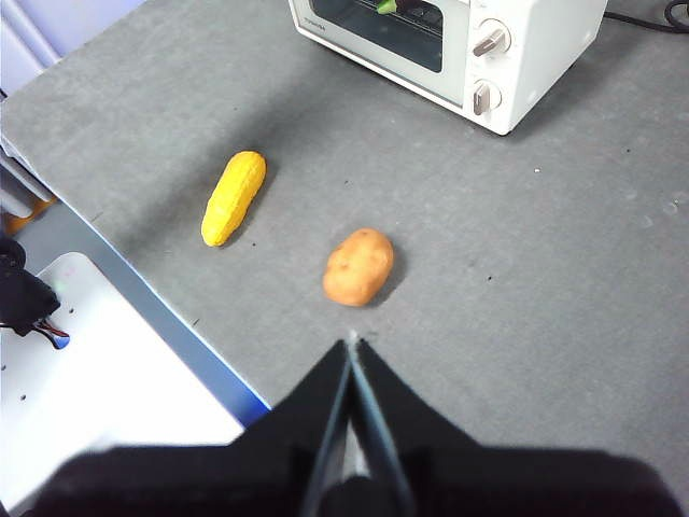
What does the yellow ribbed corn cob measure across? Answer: From the image, the width of the yellow ribbed corn cob is estimated at 4.5 cm.
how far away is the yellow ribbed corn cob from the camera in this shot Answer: The estimated depth of the yellow ribbed corn cob from the camera is 57.2 cm.
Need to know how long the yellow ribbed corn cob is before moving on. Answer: The true length of the yellow ribbed corn cob, not its pixel size, is 13.0 cm.
